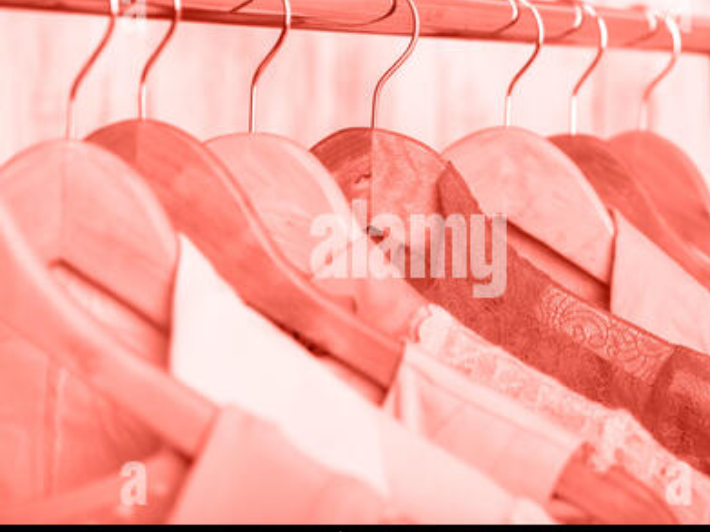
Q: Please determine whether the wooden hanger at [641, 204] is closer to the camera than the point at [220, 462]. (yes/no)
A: No.
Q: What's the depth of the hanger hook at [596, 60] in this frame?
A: That's 121.2 centimeters.
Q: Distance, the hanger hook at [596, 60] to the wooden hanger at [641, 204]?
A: Roughly 10.7 centimeters in a straight line.
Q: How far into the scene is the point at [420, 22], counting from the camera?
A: Somewhere near 108.4 centimeters.
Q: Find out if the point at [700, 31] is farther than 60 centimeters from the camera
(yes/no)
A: Yes.
